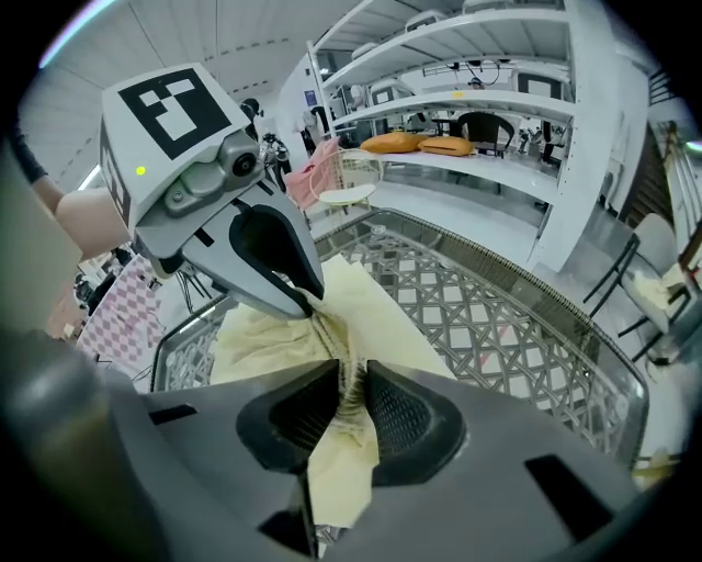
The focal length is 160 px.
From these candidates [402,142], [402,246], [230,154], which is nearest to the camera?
[230,154]

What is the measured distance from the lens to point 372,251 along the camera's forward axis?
0.974 feet

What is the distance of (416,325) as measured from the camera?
18.6 cm

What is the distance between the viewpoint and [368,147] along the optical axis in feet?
3.562

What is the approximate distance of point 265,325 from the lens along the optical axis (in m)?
0.188

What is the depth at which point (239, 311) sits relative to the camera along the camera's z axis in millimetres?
209

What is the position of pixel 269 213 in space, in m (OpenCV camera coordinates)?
(-0.066, -0.053, 0.117)

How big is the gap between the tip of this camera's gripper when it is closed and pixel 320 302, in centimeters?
5.0

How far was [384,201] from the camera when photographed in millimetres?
1606

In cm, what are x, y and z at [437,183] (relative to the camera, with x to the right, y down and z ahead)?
(88.2, -101.4, 148.3)

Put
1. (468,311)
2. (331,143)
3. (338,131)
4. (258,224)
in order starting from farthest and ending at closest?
1. (338,131)
2. (331,143)
3. (468,311)
4. (258,224)

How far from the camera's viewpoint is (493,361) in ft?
0.437

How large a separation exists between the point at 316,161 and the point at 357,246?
2007 mm

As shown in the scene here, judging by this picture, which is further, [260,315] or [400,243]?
[400,243]

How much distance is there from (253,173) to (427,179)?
6.495 feet

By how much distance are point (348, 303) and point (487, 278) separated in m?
0.201

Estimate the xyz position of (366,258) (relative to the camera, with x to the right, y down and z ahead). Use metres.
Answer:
(0.024, -0.039, 0.287)

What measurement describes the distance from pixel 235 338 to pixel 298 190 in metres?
1.815

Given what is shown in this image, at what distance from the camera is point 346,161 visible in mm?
1684

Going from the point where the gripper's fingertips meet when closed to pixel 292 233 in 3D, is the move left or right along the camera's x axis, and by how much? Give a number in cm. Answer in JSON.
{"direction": "left", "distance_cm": 4.3}

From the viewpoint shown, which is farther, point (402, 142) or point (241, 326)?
point (402, 142)

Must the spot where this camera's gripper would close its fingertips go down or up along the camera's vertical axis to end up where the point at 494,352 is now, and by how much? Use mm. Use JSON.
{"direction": "down", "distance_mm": 25}

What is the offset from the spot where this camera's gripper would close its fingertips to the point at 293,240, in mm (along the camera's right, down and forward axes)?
(-42, -86, 23)

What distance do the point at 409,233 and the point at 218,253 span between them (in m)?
0.304

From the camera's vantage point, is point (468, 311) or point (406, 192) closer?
point (468, 311)

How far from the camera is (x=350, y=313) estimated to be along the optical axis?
188 millimetres

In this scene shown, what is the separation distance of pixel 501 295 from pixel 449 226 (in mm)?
1153
